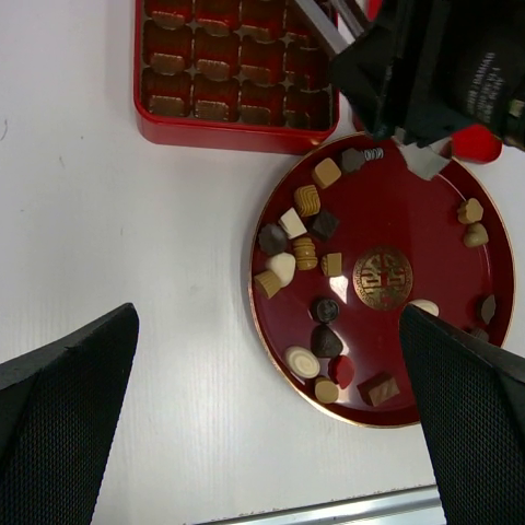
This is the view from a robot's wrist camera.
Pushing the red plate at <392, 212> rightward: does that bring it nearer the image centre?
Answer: no
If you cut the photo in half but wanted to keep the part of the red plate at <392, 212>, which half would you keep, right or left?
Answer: right
